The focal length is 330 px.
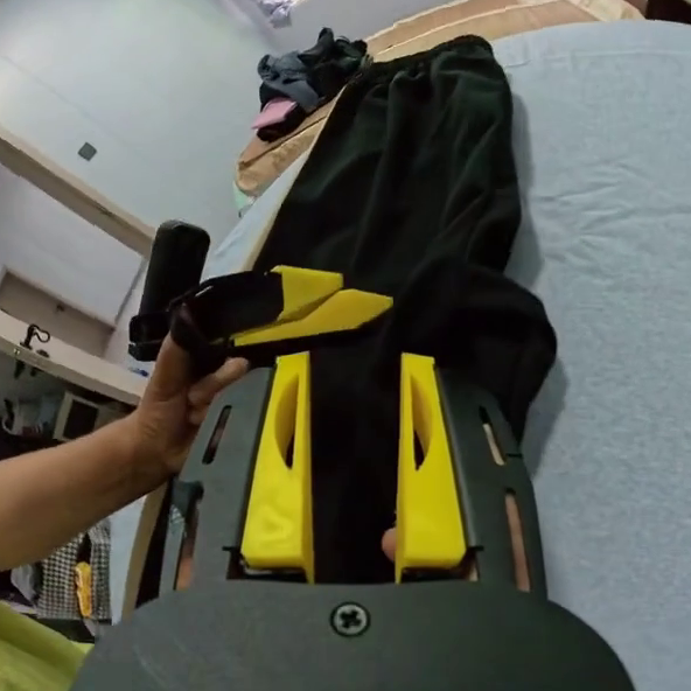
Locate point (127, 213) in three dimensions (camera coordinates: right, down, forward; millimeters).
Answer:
(-2004, -1257, 2562)

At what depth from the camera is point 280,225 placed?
49.5 centimetres

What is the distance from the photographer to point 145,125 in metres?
2.456

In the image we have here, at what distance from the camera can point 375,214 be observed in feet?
1.304

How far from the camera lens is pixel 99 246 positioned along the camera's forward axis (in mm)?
2726

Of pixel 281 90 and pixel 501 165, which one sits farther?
pixel 281 90

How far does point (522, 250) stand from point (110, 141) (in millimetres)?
3550

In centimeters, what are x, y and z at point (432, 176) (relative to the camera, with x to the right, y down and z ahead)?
(10.7, -21.3, 38.0)

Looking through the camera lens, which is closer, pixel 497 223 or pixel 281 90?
pixel 497 223

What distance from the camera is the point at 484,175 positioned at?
319 mm

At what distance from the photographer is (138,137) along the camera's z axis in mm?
2445

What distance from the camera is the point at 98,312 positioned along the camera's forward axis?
2792 mm

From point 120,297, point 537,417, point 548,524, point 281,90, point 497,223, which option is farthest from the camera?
point 120,297

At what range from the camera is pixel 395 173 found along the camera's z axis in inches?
15.91

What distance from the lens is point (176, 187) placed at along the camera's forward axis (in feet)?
9.345

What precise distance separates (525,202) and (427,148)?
0.552 feet

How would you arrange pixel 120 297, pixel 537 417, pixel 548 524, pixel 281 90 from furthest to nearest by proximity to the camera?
1. pixel 120 297
2. pixel 281 90
3. pixel 537 417
4. pixel 548 524

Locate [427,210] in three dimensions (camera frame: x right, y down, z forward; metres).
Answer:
(0.095, -0.160, 0.366)

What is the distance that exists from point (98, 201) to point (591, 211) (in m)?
3.372

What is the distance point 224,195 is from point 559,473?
3720 millimetres

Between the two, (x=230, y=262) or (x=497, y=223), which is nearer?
(x=497, y=223)

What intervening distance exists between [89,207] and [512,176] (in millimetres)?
3364

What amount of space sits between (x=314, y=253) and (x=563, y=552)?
0.435m
